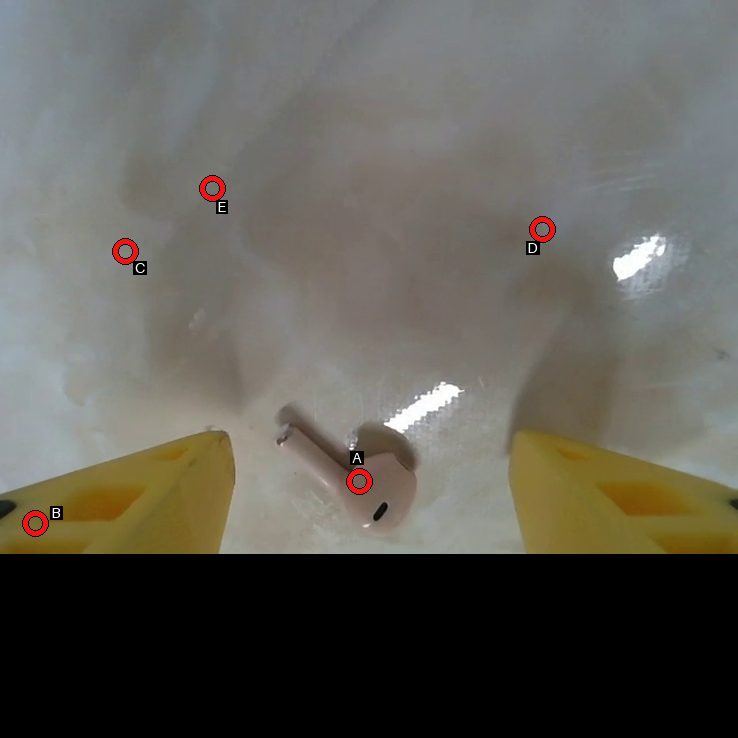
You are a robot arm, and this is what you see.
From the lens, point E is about 8.5 cm away.
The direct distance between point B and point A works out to 6.2 cm.
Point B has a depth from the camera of 6.0 cm.
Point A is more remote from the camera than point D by 2.4 cm.
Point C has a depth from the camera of 9.2 cm.
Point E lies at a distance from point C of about 2.5 cm.
